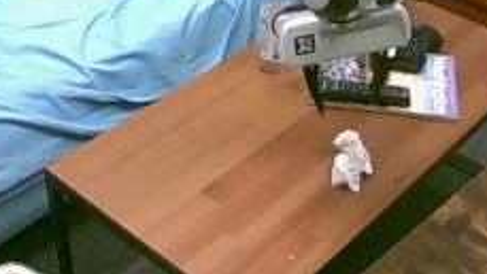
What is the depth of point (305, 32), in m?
1.240
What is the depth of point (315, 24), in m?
1.236
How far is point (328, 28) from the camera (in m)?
1.242
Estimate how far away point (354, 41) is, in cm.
125.8
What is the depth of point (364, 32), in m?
1.254
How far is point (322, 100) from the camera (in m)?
1.306
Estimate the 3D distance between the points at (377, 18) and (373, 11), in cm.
2.6
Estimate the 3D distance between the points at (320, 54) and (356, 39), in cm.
5.8
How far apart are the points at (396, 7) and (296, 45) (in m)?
0.155
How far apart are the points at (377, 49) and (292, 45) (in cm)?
13.2
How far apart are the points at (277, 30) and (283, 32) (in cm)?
1.4
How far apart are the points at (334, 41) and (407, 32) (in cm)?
11.0
